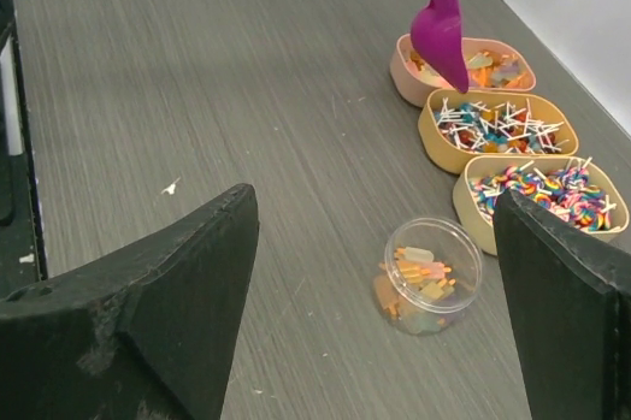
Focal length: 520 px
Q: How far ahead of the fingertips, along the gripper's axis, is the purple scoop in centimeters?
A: 28.5
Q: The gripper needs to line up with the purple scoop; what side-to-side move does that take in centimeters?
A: right: 4.9
